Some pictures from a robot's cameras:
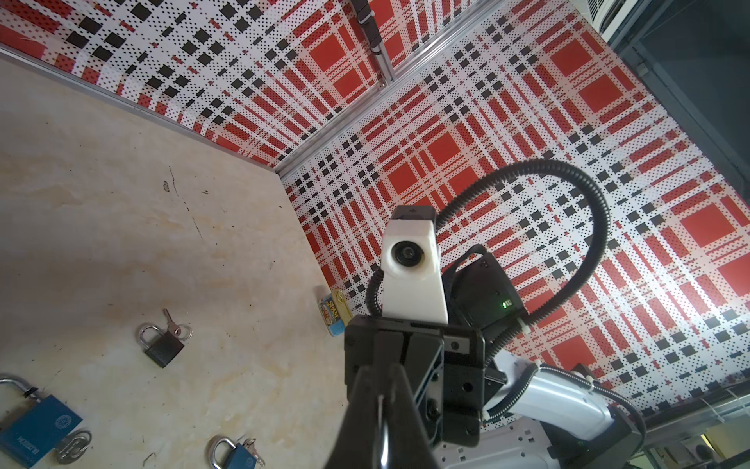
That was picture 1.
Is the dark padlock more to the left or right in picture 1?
Left

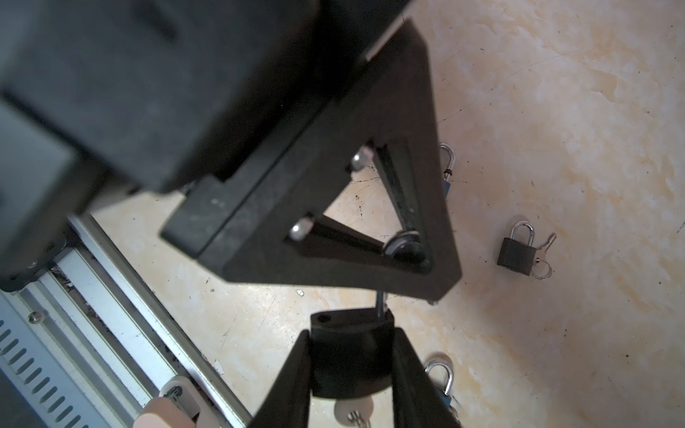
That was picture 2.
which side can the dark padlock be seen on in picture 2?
Right

